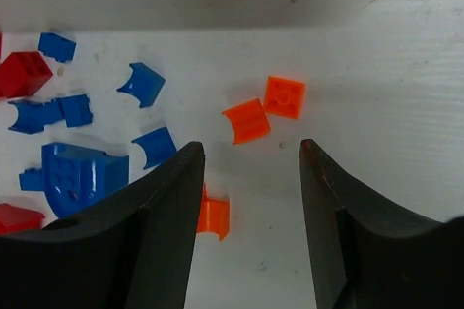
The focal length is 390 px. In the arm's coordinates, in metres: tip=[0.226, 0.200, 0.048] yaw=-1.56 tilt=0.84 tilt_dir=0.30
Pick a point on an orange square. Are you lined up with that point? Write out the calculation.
Orange square: pixel (286, 92)
Where the gripper would land if lowered vertically: (271, 136)
Gap right in the image ≈ 0.008 m
Gap up in the image ≈ 0.020 m
Image right, in the arm's axes = (cos(yaw), sin(yaw)) = (cos(-1.56), sin(-1.56)) = (0.011, -1.000)
Image up, in the arm's axes = (-sin(yaw), cos(yaw)) = (1.000, 0.011)
Move = gap right × image right + gap up × image up = 0.008 × (0.011, -1.000) + 0.020 × (1.000, 0.011) = (0.020, -0.008) m
Target = tip + move = (0.226, 0.200) + (0.020, -0.008) = (0.246, 0.192) m
Length of the move = √(0.020² + (-0.008)²) = 0.022 m
Lined up (within 0.02 m)? 0.022 ≥ 0.02, so no
